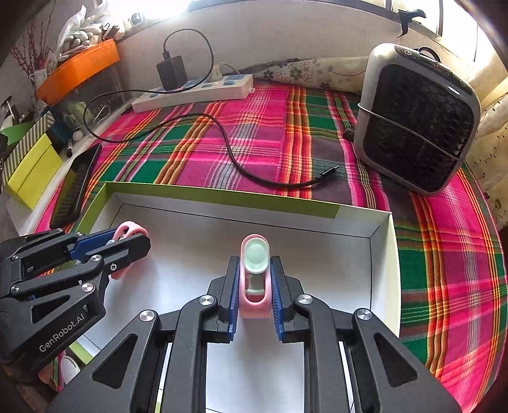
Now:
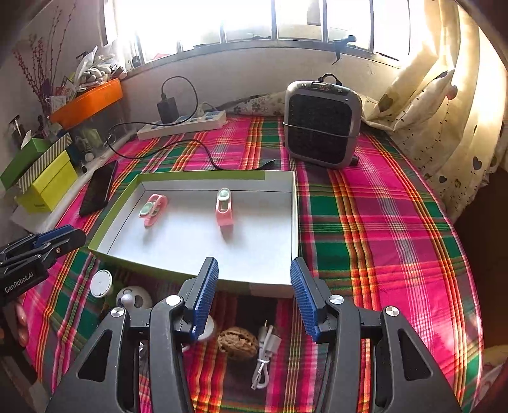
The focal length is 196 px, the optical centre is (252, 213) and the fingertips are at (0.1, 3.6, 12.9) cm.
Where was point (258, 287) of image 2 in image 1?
out of view
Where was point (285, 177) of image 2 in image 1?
[371, 219]
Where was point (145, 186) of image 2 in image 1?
[121, 198]
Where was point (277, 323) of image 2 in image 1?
out of view
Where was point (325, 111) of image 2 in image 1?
[433, 104]
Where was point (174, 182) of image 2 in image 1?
[166, 201]
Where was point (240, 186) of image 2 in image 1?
[283, 222]
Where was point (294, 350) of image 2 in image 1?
out of view
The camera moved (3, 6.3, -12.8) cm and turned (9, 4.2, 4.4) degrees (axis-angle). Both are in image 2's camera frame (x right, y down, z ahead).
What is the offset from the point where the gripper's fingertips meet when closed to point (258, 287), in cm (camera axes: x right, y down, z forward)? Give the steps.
In image 1: out of view, so can't triangulate
Depth ≈ 15.2 cm
Right of the camera ≈ 0.5 cm
Down from the camera ≈ 6.1 cm
From the fingertips = (right, down, depth) - fingertips = (0.5, 6.1, 15.2) - (0.1, 3.6, 12.9) = (0.4, 2.5, 2.3) cm
Is that point where the fingertips would close? no
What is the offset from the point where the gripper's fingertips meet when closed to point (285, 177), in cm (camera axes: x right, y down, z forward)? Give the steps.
In image 1: (371, 219)
Lens distortion: too large to triangulate
Depth ≈ 24.3 cm
Right of the camera = (x - centre x) · depth / focal length = (285 - 252) · 24.3 / 196 = 4.1 cm
Down from the camera = (y - centre y) · depth / focal length = (177 - 213) · 24.3 / 196 = -4.5 cm
From the fingertips = (right, down, depth) - fingertips = (4.1, -4.5, 24.3) - (0.1, 3.6, 12.9) = (4.0, -8.1, 11.4) cm
Is that point where the fingertips would close? no
